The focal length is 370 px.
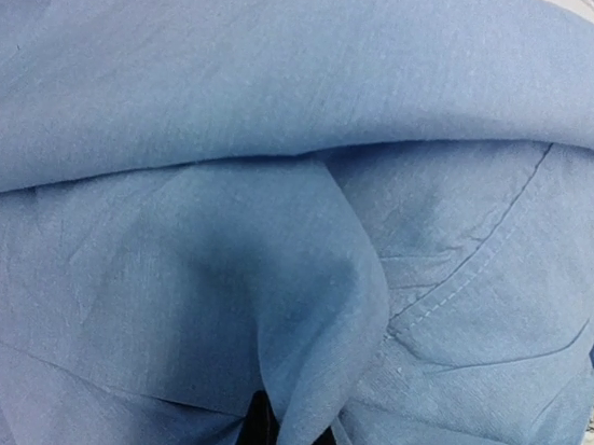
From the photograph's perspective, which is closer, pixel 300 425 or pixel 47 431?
pixel 300 425

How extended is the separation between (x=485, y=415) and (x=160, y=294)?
12.5 cm

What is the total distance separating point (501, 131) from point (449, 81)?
0.094ft

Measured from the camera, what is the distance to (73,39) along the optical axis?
0.129 m

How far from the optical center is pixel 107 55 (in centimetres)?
12.6

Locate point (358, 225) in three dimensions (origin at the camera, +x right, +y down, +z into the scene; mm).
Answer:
(18, 1, 110)

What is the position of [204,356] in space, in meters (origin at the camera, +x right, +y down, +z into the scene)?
(-0.029, 0.043, 0.110)

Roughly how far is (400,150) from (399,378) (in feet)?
0.264

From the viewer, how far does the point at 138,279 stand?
11.6 centimetres

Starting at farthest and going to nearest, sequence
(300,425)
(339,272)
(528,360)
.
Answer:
1. (528,360)
2. (339,272)
3. (300,425)

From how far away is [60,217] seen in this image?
120mm

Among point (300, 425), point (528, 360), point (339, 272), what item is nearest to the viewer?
point (300, 425)

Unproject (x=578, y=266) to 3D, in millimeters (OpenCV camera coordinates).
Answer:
(128, 20, 134)

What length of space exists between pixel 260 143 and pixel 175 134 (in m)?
0.028

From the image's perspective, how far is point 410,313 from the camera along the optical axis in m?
0.117

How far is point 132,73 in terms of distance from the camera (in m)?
0.122

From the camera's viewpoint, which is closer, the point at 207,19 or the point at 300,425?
the point at 300,425

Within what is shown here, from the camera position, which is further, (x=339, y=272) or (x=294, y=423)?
(x=339, y=272)

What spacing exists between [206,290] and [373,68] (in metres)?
0.096

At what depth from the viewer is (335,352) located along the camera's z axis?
0.087 metres

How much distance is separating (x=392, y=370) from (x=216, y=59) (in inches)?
4.95

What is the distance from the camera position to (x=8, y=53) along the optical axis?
0.411 feet

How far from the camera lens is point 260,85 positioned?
4.74 inches
